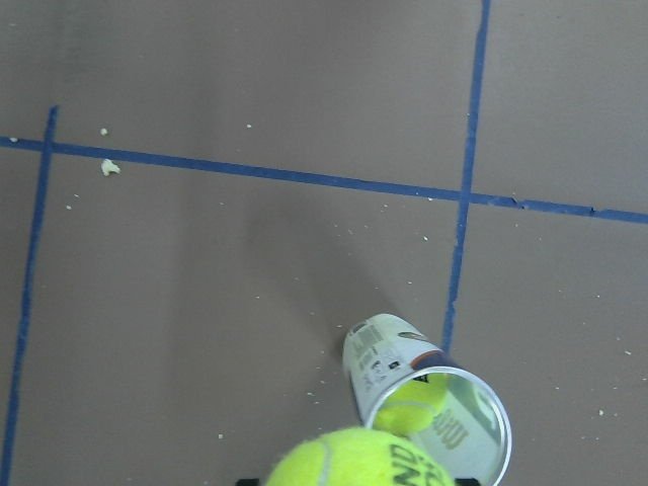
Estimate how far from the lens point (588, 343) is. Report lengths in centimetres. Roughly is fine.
46 cm
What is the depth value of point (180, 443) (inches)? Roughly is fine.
18 in
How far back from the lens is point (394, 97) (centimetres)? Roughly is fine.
45 cm
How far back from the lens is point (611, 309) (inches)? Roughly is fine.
18 in
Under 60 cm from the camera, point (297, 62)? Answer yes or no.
yes
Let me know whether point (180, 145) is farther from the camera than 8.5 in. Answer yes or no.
yes
